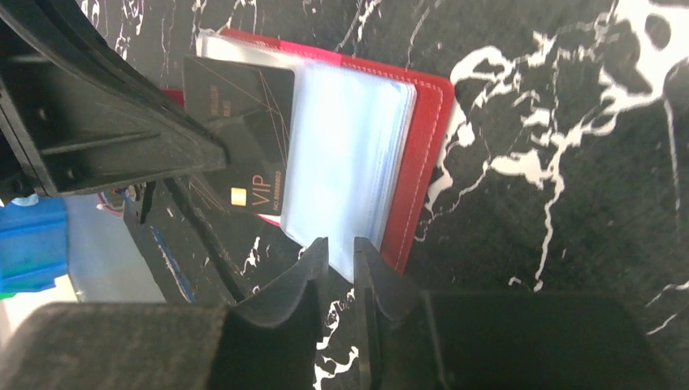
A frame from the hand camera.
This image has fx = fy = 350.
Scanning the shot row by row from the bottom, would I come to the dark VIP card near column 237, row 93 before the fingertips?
No
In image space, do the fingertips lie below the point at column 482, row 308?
No
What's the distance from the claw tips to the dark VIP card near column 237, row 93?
About 9.3 cm
